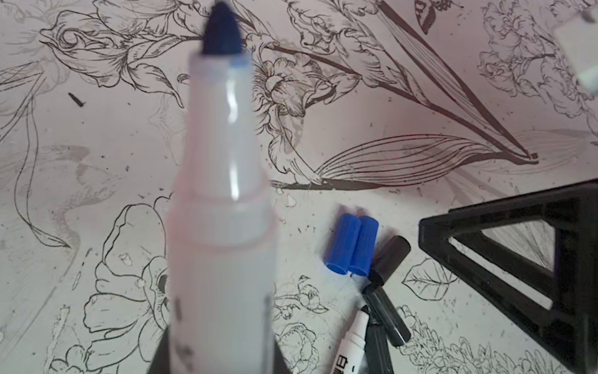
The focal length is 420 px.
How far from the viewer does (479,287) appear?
22.9 cm

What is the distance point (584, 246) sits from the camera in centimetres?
18.7

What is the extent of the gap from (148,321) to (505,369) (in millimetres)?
255

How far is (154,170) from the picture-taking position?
238 mm

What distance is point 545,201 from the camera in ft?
0.666

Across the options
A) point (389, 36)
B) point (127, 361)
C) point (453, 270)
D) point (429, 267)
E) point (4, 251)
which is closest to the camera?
point (4, 251)

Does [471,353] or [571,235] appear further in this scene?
[471,353]

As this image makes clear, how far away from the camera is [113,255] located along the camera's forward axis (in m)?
0.220

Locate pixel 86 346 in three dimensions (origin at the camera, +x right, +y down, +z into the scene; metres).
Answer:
(-0.107, 0.073, 0.208)

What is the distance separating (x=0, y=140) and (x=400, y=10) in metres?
0.325

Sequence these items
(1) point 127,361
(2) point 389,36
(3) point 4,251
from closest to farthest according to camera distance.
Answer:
(3) point 4,251
(1) point 127,361
(2) point 389,36

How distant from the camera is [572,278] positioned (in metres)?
0.196

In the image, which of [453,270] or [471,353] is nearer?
[453,270]

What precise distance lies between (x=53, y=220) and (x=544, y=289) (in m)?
0.252

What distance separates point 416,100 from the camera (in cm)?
36.0

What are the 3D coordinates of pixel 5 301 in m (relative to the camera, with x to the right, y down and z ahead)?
(-0.141, 0.052, 0.191)

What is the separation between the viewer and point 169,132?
9.68 inches

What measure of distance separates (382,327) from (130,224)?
0.167m

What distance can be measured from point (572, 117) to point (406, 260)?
26.2 centimetres

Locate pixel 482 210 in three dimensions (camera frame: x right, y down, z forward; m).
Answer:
(0.083, 0.007, 0.225)

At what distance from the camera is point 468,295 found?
34.7 centimetres

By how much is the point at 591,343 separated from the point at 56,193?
9.38 inches

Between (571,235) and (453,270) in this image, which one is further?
(453,270)
